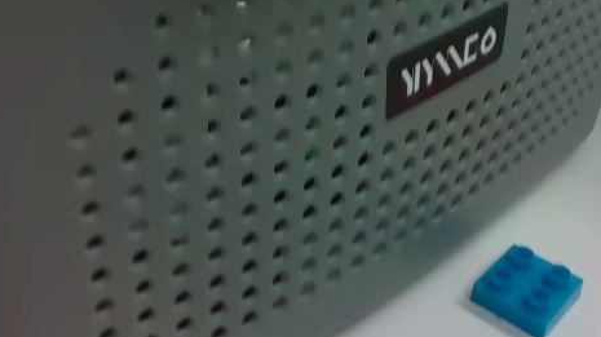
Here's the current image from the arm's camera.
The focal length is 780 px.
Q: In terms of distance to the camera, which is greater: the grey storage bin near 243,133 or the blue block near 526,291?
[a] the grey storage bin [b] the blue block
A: b
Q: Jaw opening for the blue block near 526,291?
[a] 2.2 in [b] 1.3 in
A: b
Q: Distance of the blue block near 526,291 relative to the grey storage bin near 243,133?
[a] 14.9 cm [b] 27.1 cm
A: a
